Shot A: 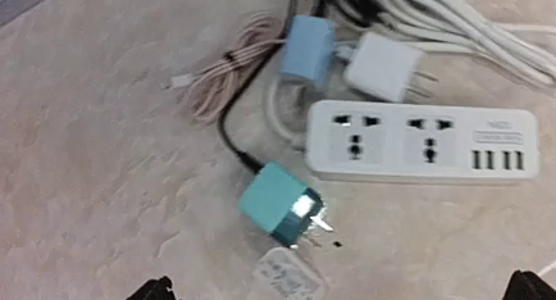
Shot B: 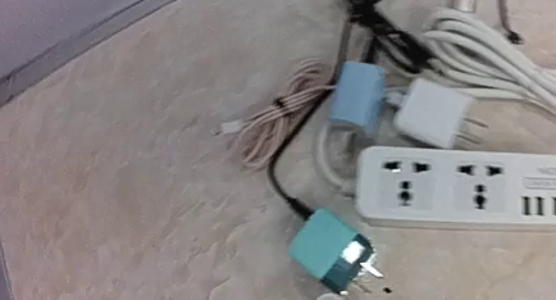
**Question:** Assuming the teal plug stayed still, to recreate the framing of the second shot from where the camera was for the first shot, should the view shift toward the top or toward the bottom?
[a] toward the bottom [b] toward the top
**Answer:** [b] toward the top

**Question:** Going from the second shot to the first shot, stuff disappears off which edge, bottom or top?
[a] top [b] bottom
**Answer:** [a] top

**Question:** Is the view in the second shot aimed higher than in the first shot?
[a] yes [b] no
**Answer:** [a] yes

